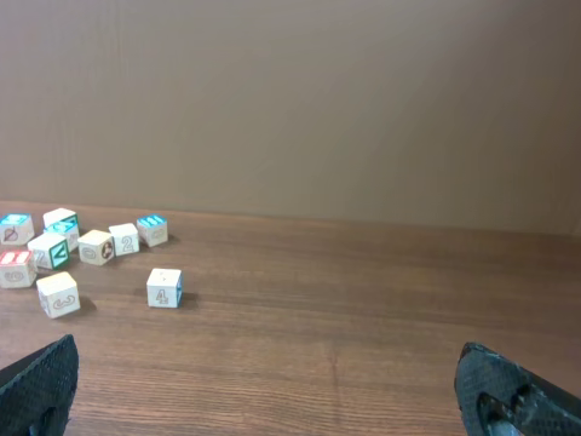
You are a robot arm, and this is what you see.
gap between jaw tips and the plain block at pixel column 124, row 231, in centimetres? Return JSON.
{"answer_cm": 44.2}
